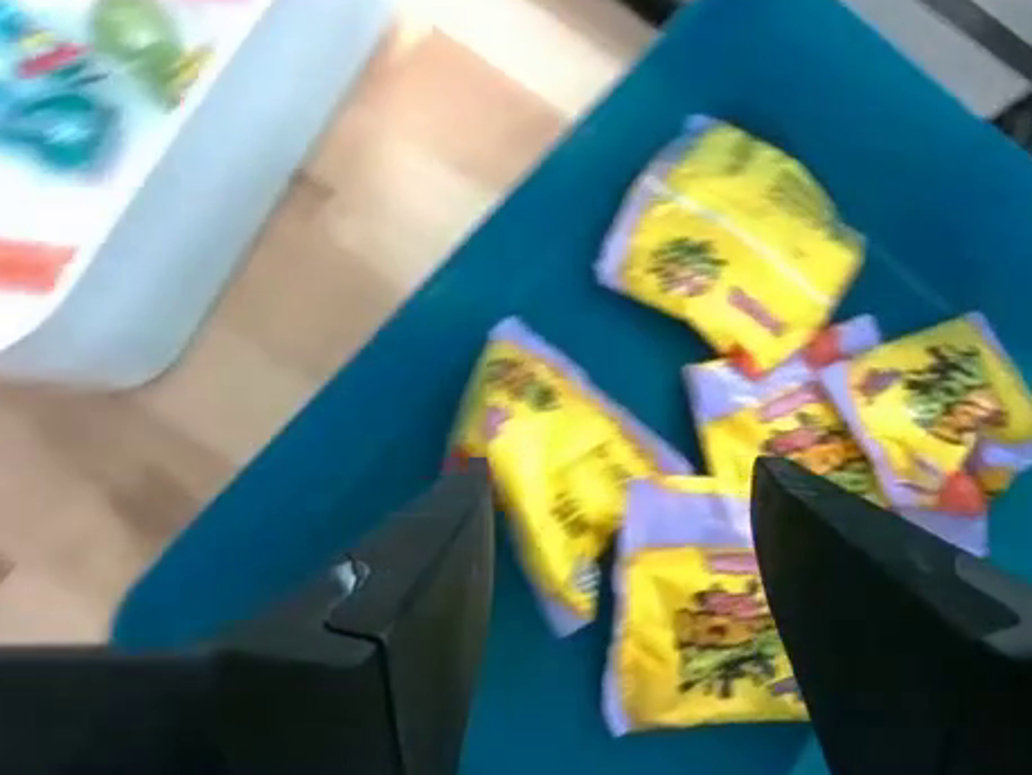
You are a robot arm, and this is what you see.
**Please check if the yellow candy packet at 735,251's width goes beyond 10 cm.**
No.

**need distance the yellow candy packet at 735,251 to the blue tray at 769,59**
6.2 cm.

**distance from camera to the yellow candy packet at 735,251?**
24.9 cm.

**The blue tray — depth?**
23.8 cm.

